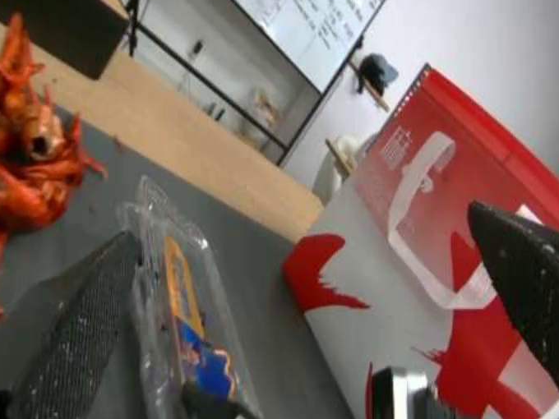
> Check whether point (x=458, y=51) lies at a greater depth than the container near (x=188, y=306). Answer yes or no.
yes
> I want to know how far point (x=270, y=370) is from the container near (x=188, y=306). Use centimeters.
11.7 cm
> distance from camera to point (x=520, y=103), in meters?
4.017 m
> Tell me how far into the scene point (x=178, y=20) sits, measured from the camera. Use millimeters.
2580 mm
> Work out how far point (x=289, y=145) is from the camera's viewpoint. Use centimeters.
319.0 cm
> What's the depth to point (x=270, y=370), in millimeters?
417 mm
